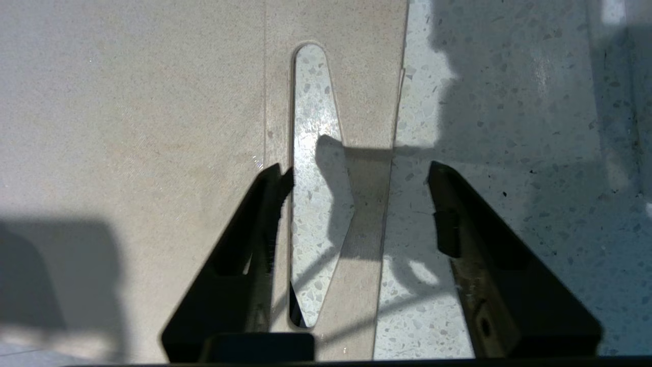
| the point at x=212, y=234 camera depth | 17.9 centimetres. |
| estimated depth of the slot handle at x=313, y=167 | 16.3 centimetres. |
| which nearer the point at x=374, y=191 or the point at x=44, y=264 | The point at x=374, y=191. |
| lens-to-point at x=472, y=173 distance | 15.1 centimetres. |
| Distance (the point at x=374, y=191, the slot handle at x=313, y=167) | 3.2 centimetres. |
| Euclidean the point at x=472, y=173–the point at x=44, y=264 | 25.6 centimetres. |
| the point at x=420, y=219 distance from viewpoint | 16.1 centimetres. |
